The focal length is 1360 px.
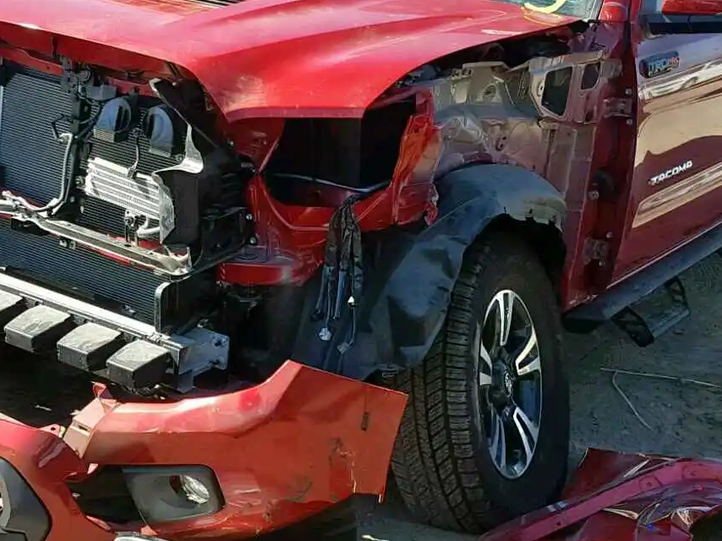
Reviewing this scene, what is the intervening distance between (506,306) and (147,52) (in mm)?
1343

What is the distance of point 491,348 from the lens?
3.86 metres

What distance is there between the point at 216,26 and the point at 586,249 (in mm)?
1708

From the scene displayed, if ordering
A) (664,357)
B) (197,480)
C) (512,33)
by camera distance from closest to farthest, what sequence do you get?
(197,480), (512,33), (664,357)

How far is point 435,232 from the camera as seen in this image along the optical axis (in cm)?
349

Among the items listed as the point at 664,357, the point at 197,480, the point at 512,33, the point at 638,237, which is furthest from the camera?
the point at 664,357

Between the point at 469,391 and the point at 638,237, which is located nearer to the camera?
the point at 469,391

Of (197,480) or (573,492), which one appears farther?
(573,492)

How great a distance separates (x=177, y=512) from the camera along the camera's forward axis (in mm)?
3177

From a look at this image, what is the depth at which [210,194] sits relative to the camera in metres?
3.24

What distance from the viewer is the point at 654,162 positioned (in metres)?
4.68

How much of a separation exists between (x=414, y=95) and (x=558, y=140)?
3.00 feet

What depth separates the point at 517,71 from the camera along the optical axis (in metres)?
3.91

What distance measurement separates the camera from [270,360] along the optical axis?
3403mm

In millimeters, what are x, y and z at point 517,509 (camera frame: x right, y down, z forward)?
(447, 682, 3908)

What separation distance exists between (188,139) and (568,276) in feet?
5.25

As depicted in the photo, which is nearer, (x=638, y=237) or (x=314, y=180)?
(x=314, y=180)

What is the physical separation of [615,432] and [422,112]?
6.32 ft

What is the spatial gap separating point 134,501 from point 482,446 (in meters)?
0.99

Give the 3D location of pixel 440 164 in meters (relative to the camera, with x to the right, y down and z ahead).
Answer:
(0.21, -0.28, 3.60)

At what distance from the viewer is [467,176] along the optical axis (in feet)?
12.0

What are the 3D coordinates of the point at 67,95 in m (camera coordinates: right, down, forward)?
(-0.77, -0.46, 3.53)

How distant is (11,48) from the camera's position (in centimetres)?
366
